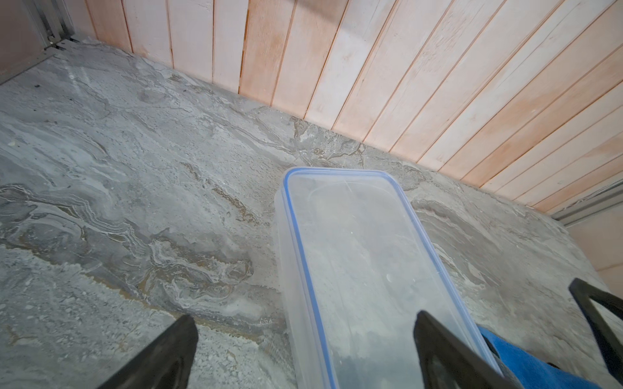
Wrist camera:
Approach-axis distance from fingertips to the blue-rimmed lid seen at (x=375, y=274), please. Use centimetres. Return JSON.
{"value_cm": 15.2}

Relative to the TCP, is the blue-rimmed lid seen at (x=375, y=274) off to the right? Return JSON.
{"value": true}

